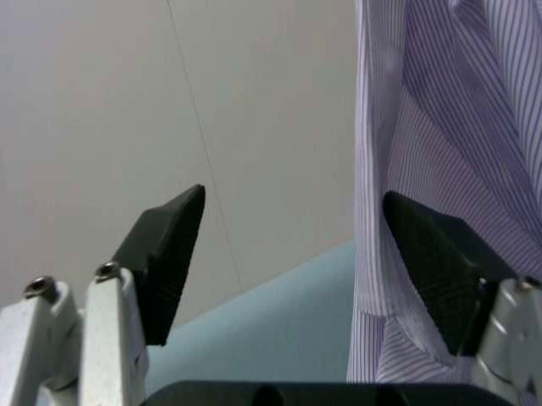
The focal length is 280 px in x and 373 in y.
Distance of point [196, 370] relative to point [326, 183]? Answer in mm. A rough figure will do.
347
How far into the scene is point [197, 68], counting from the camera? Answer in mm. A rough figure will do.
576
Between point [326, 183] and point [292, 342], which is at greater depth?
point [326, 183]
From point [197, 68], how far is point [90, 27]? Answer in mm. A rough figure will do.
244
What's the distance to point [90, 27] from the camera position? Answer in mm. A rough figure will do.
582
